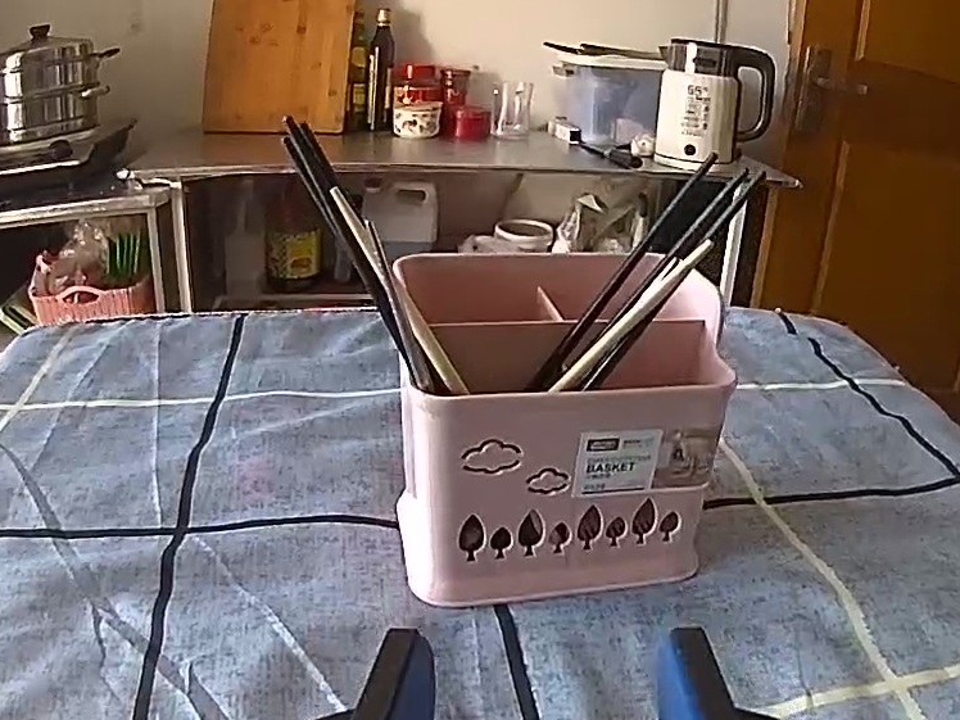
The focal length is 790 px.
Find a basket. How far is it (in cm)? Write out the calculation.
Pixel: (529, 496)
Endpoints: (403, 431), (721, 426)
Apparent span = sqrt((721 - 403)^2 + (431 - 426)^2) = 318 px
Real span: about 14.4 cm
Depth = focal length * real span / apparent span = 790 * 14.4 / 318 = 35.8 cm
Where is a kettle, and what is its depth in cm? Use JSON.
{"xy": [700, 84], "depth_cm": 126.7}
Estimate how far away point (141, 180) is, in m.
1.134
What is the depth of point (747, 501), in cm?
46.2
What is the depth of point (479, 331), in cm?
35.5
